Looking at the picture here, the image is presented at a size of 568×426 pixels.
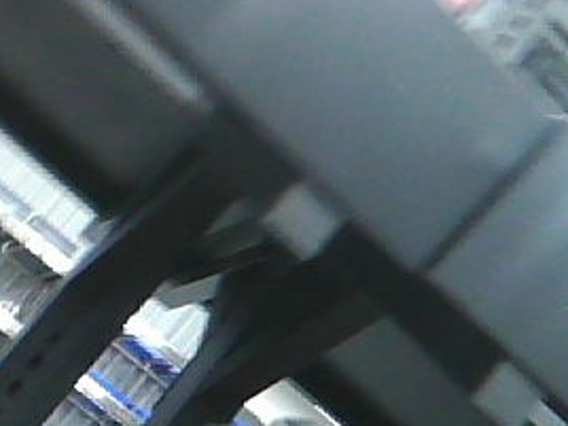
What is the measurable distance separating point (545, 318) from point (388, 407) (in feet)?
2.692

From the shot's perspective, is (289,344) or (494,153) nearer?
(494,153)

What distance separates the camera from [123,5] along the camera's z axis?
0.429 meters

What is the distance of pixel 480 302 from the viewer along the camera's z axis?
0.484m

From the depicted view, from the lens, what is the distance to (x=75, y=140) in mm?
1190

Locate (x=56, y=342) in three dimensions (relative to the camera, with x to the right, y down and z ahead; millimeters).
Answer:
(-180, 102, 821)

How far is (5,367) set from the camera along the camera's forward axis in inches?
31.12

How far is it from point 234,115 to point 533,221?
0.473 ft

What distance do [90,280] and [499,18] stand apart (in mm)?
420

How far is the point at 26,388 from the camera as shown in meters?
0.812

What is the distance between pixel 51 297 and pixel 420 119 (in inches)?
16.44

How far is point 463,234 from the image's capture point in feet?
1.575

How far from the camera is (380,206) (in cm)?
47.7

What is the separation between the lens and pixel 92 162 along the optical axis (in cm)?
121.9

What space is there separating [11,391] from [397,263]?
16.71 inches

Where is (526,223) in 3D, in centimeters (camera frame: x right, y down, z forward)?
(11.0, 0.5, 48.0)

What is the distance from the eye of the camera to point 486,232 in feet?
1.578

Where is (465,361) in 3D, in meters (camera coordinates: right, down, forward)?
(0.091, 0.075, 0.526)

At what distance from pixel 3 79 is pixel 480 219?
821 mm

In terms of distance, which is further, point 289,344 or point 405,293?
point 289,344
